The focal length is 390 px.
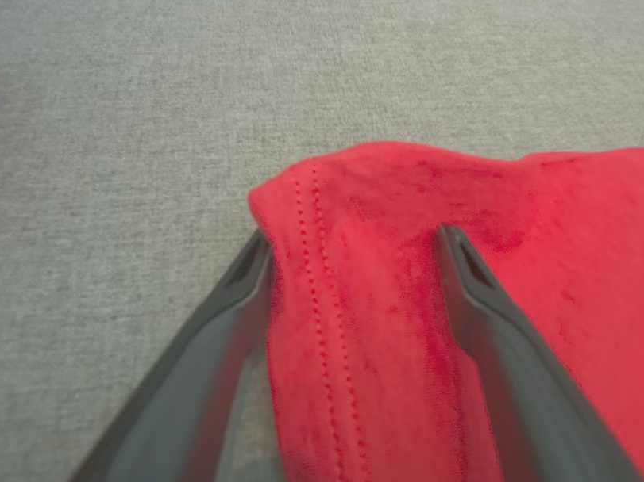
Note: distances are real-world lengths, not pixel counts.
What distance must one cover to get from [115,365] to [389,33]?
0.532ft

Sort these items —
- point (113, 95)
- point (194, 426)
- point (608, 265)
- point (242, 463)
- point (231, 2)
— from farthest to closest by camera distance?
1. point (231, 2)
2. point (113, 95)
3. point (608, 265)
4. point (242, 463)
5. point (194, 426)

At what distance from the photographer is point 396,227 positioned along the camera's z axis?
0.355 feet

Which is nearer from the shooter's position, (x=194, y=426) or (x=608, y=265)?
(x=194, y=426)

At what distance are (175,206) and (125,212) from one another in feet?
0.045

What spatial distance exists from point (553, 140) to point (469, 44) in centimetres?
6.3

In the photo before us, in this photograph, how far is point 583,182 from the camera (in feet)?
0.392

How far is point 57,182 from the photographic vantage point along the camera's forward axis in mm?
119

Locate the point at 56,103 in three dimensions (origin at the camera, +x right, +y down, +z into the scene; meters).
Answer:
(-0.093, -0.048, 0.136)

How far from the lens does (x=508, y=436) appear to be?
65 millimetres

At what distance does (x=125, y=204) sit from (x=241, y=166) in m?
0.035

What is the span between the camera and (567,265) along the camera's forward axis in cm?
10.8

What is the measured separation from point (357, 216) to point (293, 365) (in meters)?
0.041

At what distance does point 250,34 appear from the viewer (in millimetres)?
161

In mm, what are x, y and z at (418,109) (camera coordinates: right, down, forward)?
(36, -50, 141)

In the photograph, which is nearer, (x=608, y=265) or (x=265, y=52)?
(x=608, y=265)

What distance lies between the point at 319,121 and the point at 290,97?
0.054 feet

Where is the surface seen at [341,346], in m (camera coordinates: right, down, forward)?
(0.005, 0.024, 0.092)

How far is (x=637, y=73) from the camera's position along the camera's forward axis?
0.531 feet

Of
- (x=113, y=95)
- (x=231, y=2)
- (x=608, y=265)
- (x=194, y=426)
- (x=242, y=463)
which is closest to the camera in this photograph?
(x=194, y=426)

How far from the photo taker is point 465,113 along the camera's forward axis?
141 mm

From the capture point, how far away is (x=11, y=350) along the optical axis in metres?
0.095

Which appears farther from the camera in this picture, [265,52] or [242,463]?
[265,52]
